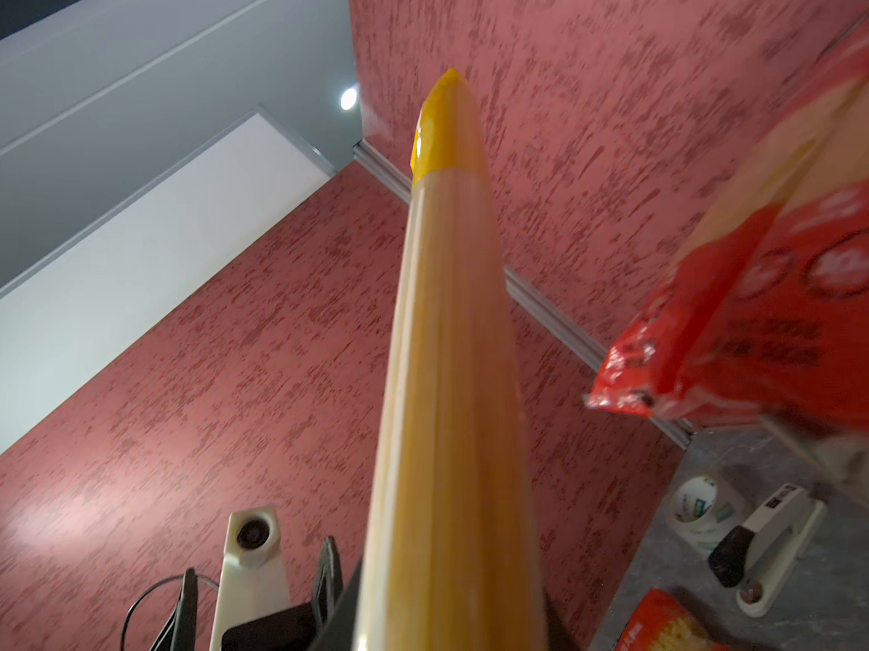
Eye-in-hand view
Question: What's the span of the stapler along its longest direction? A rough figure will do. Spell it out.
Answer: fourteen centimetres

Question: Range to the stapler? A rough figure will do. Spell it out.
Answer: forty-four centimetres

Question: How far from the camera would you say the orange PASTATIME pack near [840, 334] is? A rough figure will do. Spell it out.
Answer: nine centimetres

